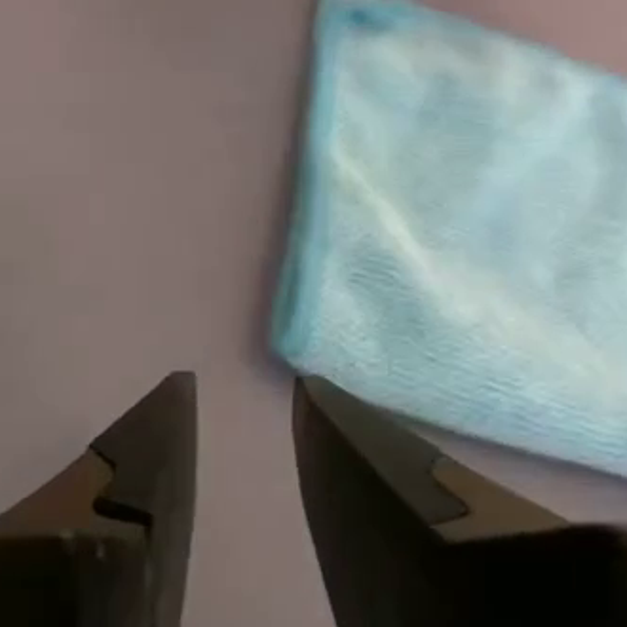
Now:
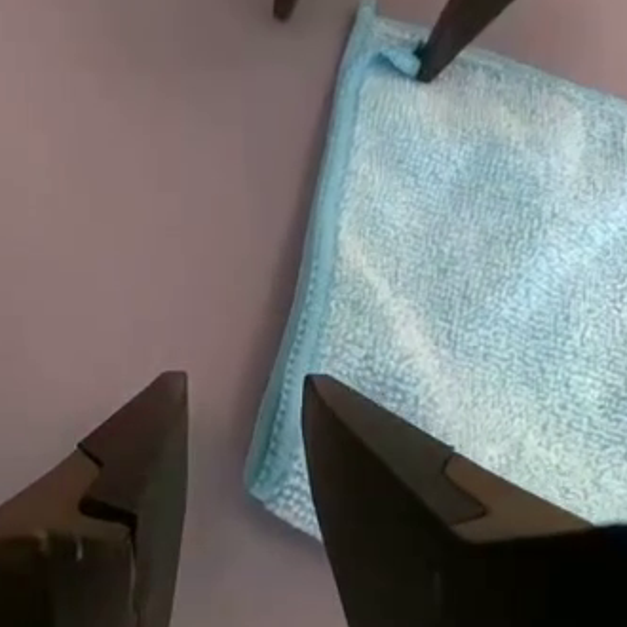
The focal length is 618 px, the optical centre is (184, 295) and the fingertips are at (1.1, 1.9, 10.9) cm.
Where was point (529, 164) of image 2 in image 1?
[477, 94]
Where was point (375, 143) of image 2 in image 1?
[351, 77]
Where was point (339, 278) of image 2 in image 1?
[332, 181]
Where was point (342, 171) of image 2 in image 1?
[327, 101]
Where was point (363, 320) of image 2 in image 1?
[356, 214]
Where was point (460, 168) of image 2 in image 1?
[423, 97]
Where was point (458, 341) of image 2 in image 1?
[433, 232]
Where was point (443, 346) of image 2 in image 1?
[422, 240]
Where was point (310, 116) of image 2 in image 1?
[291, 56]
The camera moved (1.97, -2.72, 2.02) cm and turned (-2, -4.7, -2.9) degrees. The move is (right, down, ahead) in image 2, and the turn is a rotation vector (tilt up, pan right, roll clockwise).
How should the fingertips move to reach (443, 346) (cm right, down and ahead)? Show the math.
In image 1: (422, 240)
Lens distortion: small
Corrected for the turn = (422, 240) rotated by (2, 4.7, 2.9) degrees = (486, 230)
Shift in y = 230 - 346 = -116 px
Pixels from centre = 230 - 295 = -65 px
Depth = (focal length × move down - pixels from centre × move ahead) / shift = (618 × (-2.72) - (-65) × 2.02) / (-116) = (-1680.96 - (-131.3)) / (-116) = -1549.66 / (-116) = 13.4 cm
Right of the camera = (x - centre x) × depth / focal length = (443 - 184) × 13.4 / 618 = 5.6 cm
Down from the camera = (y - centre y) × depth / focal length = (346 - 295) × 13.4 / 618 = 1.1 cm
From the fingertips = (right, down, depth) - fingertips = (5.6, 1.1, 13.4) - (1.1, 1.9, 10.9) = (4.5, -0.8, 2.5) cm
Would the fingertips close on that exact spot? no
